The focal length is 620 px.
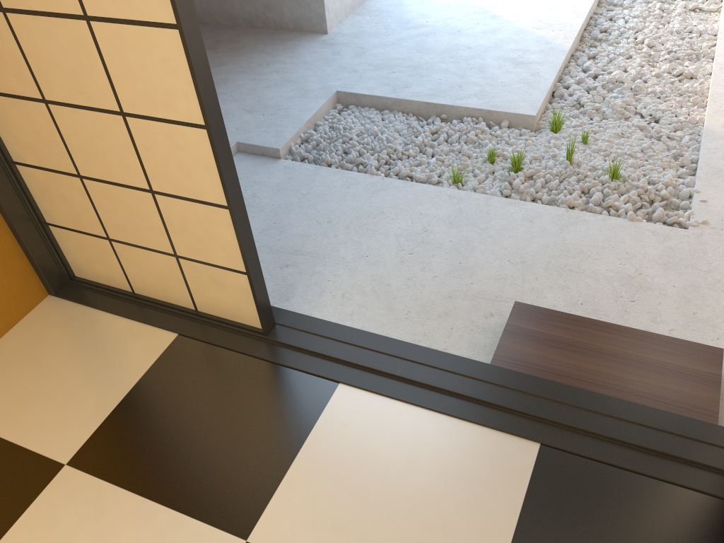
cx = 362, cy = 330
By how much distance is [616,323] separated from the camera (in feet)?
7.67

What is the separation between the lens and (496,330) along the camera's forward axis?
2362mm

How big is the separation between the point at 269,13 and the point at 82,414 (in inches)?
138

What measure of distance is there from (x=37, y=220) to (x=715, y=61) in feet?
12.5

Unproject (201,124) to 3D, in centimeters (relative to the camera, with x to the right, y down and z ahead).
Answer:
(-43, -56, 168)

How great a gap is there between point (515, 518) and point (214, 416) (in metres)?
0.98

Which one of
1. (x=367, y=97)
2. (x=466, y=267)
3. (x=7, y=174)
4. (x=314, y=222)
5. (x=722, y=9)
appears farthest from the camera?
(x=722, y=9)

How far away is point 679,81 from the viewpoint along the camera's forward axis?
3.67m

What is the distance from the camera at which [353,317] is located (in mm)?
2472

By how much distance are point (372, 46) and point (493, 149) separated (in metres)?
1.52

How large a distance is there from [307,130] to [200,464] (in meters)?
2.27

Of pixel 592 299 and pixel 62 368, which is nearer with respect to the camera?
pixel 62 368

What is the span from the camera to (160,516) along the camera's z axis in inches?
70.2

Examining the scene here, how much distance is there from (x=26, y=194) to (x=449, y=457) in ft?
5.74

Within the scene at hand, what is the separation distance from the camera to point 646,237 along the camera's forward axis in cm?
267

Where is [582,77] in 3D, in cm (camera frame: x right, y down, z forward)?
(130, -149, 368)

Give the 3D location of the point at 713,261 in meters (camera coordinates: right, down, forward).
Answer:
(1.42, -0.28, 2.53)

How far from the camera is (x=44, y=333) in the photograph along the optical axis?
2.36 metres

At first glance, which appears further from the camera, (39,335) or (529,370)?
(39,335)

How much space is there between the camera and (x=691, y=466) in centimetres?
175

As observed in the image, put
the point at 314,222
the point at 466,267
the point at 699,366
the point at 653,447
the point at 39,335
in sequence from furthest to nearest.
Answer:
the point at 314,222
the point at 466,267
the point at 39,335
the point at 699,366
the point at 653,447

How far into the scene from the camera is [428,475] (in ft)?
5.92

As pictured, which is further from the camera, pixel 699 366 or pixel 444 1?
pixel 444 1
